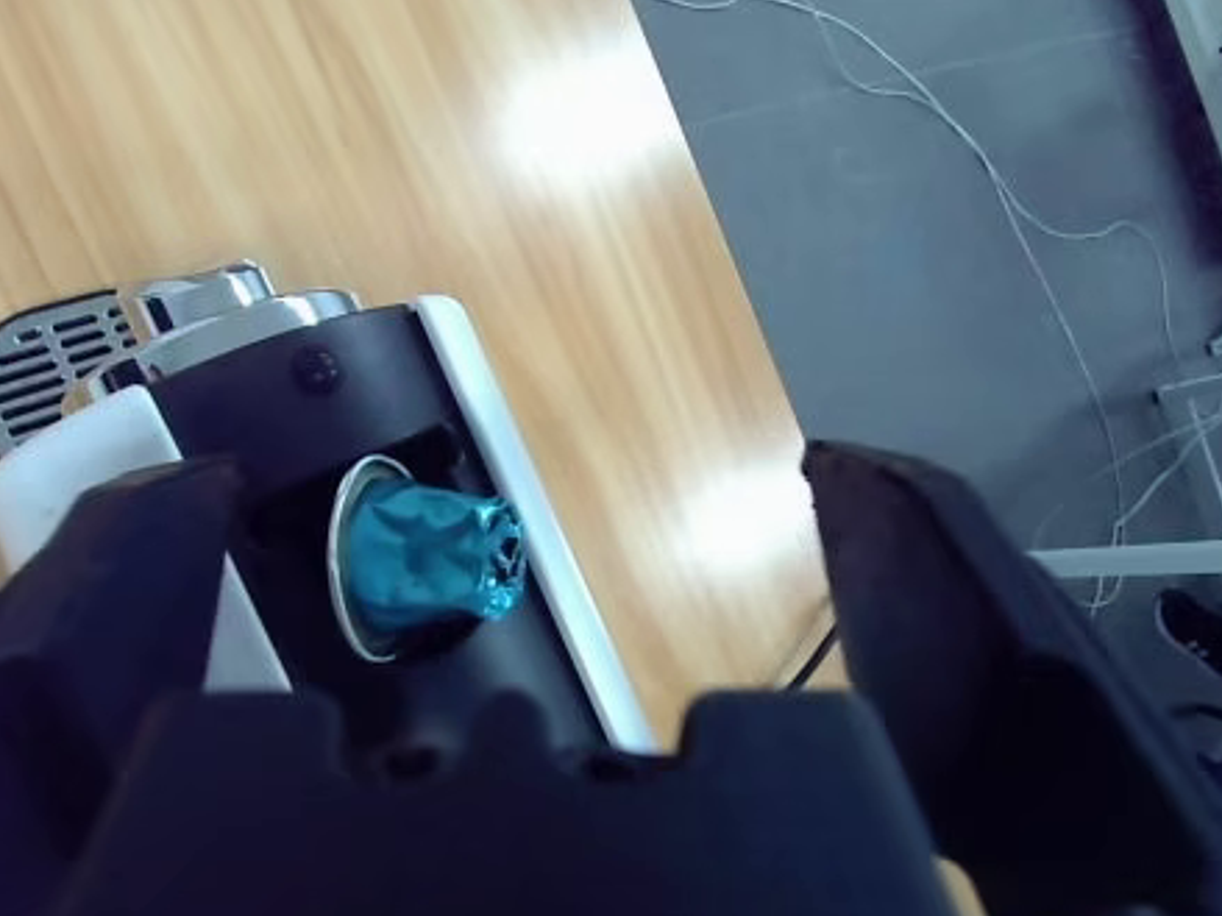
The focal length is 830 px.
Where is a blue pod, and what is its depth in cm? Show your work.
Position in the image: (424, 569)
Edges: (326, 569), (522, 530)
Size in pixels = sqrt((522 - 326)**2 + (569 - 530)**2) = 200 px
True size ~ 3.4 cm
Depth = focal length * true size / size in pixels = 830 * 3.4 / 200 = 14.1 cm
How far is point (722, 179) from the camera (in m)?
1.656
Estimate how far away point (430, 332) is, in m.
0.157
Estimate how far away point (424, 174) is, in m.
0.415
